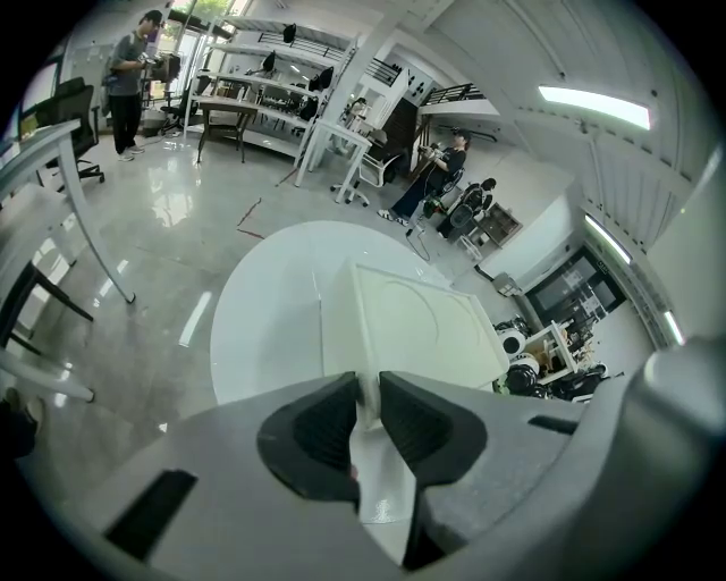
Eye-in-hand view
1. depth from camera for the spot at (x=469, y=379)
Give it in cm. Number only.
15.0
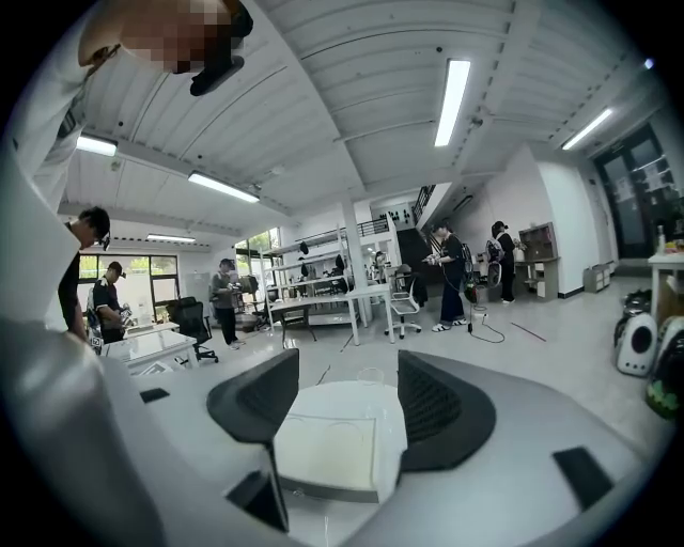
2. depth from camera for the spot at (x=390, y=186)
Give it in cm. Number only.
298.4
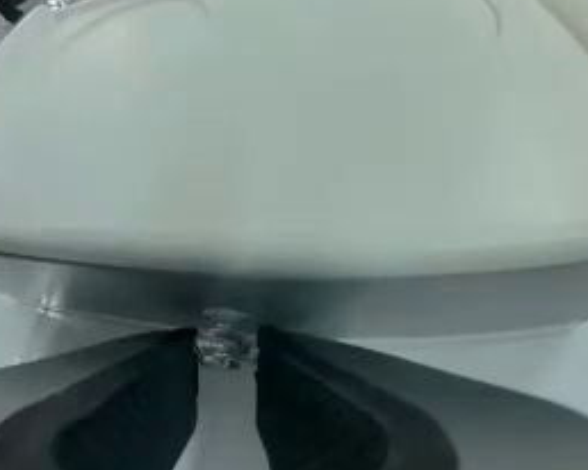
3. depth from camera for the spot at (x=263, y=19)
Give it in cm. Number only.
9.9
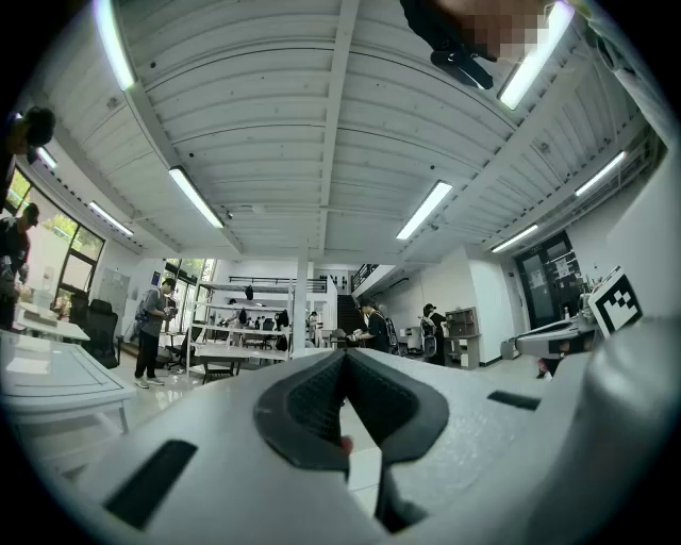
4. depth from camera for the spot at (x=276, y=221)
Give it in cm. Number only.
259.2
